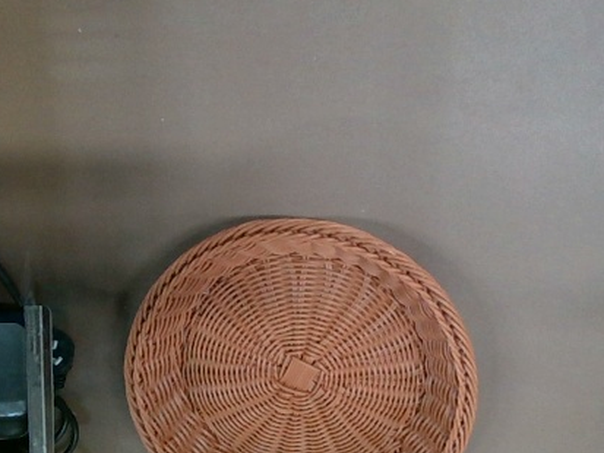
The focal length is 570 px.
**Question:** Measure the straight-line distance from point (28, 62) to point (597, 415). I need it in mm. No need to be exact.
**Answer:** 583 mm

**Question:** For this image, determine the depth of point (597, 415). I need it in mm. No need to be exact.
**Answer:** 498 mm

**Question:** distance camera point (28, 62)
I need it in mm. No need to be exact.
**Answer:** 483 mm

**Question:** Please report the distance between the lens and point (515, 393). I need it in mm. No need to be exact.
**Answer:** 501 mm

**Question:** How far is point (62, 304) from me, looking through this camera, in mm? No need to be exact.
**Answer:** 525 mm

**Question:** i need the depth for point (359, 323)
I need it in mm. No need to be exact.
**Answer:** 483 mm

